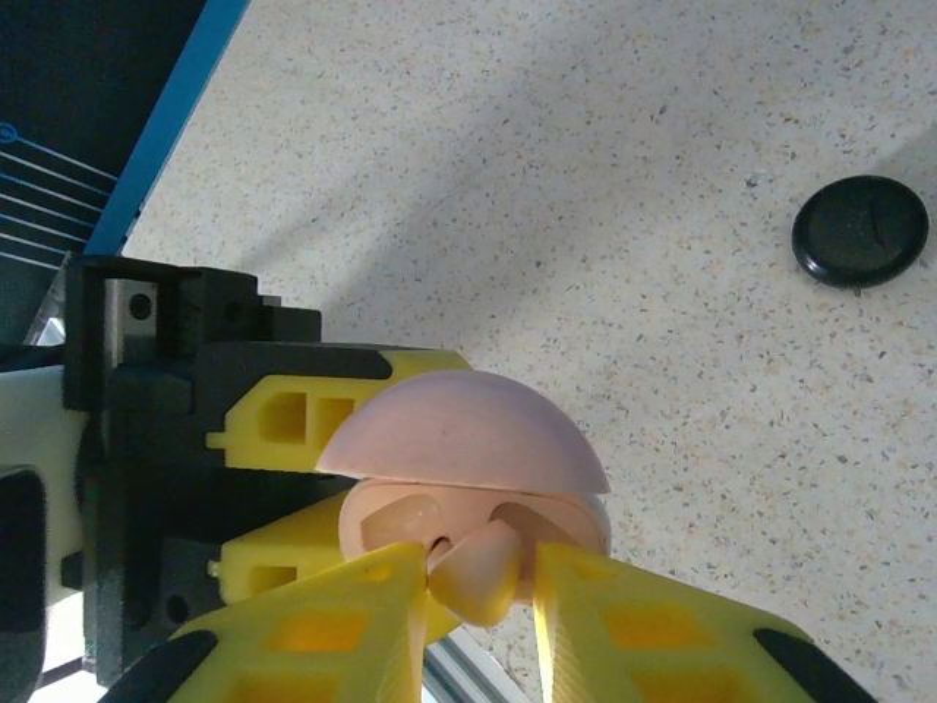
Input: Gripper fingertips — closer to the peach earbud or the round black puck? Reply in plain English.
Output: That's the peach earbud.
